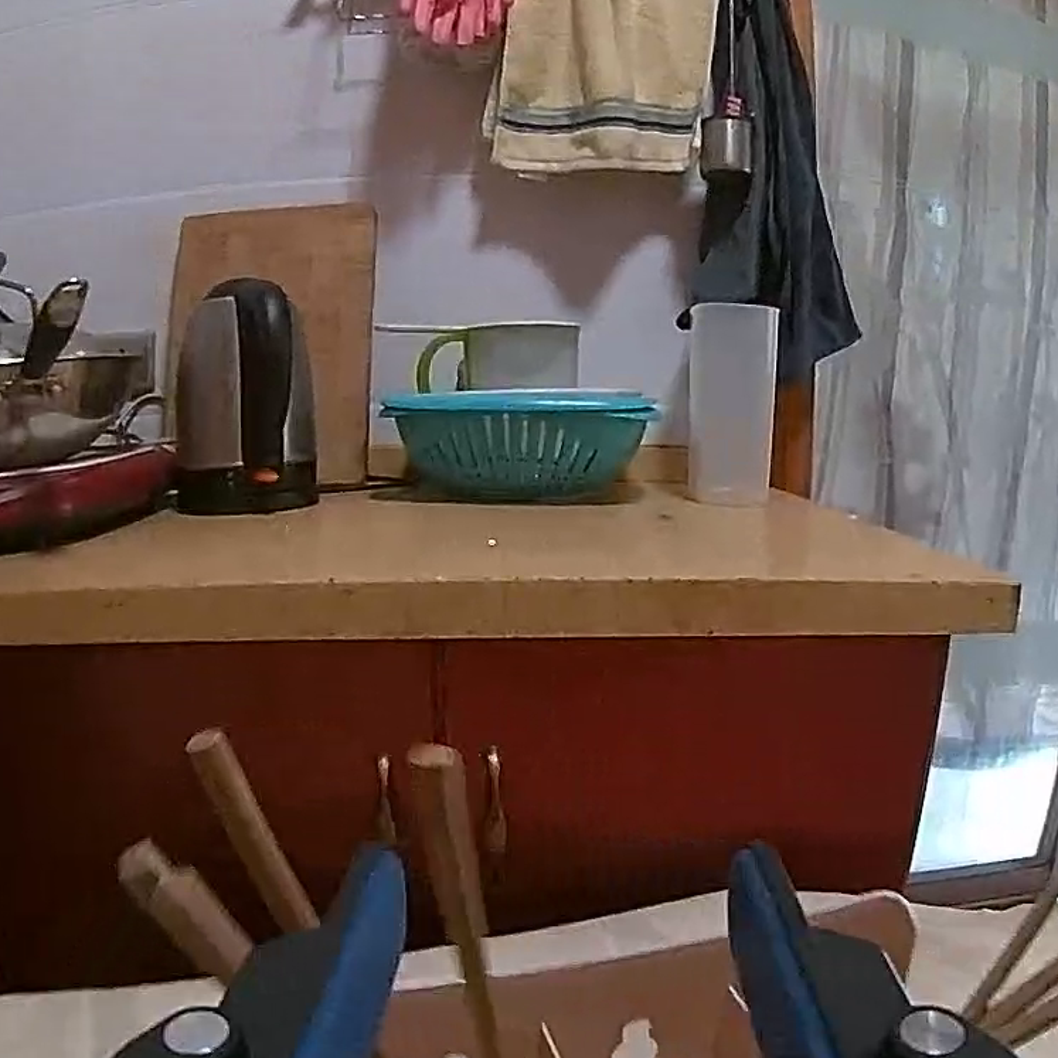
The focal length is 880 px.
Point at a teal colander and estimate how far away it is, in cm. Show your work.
Pixel: (479, 442)
Edges: (404, 445), (638, 445)
Span in the image = 638 − 404 = 234 px
True span ≈ 23.3 cm
Depth = focal length × true span / span in the image = 880 × 23.3 / 234 = 87.6 cm
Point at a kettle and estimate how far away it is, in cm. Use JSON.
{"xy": [242, 360], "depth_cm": 74.4}
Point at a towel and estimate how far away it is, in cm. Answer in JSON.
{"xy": [605, 65], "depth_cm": 85.9}
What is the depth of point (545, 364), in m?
0.888
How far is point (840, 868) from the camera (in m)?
0.650
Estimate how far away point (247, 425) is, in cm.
76.3
